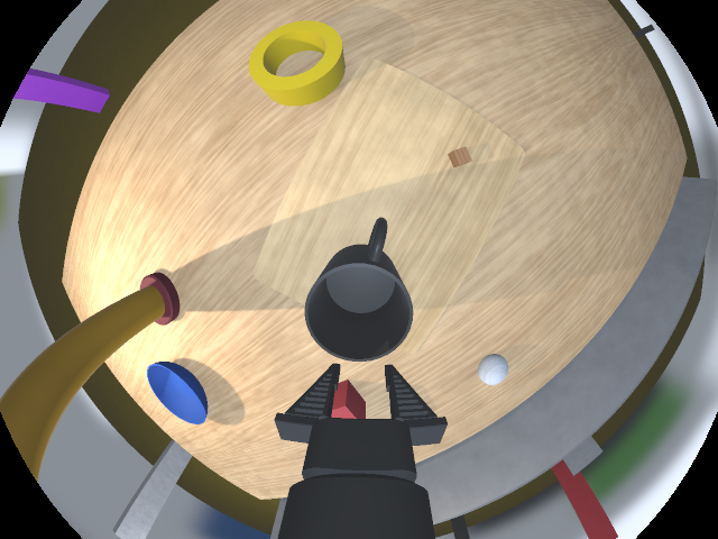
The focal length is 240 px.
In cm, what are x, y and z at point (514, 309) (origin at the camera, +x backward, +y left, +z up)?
(-30.7, -23.5, -6.0)

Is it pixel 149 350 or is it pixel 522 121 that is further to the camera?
pixel 149 350

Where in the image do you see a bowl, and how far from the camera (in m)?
(178, 391), 0.361 m

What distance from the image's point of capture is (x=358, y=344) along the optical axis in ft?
0.758

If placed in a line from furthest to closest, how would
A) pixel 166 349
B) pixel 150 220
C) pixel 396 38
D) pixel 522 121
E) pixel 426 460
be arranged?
pixel 426 460, pixel 166 349, pixel 150 220, pixel 522 121, pixel 396 38

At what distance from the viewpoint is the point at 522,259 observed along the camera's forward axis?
0.289 m

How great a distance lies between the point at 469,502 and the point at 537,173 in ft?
2.044

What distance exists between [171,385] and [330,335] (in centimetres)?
42.8

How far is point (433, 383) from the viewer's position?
1.115ft

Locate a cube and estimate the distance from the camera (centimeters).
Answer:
(459,156), 24.0 centimeters

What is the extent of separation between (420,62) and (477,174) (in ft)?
0.566

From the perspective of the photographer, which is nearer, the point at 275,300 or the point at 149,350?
the point at 275,300

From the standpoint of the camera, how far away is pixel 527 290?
299 millimetres

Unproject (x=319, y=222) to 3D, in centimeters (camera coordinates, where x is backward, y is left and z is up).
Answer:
(-28.2, 4.8, 5.6)

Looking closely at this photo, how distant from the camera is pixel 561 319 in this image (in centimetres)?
31.1

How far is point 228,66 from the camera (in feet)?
0.748

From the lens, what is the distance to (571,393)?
0.332m

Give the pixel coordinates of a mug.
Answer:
[359,302]

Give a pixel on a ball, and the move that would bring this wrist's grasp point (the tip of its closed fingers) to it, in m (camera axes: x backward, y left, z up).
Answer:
[493, 370], offset (-0.130, -0.190, -0.076)

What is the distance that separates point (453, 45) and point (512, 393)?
1.936 feet

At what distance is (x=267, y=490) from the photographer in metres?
0.471
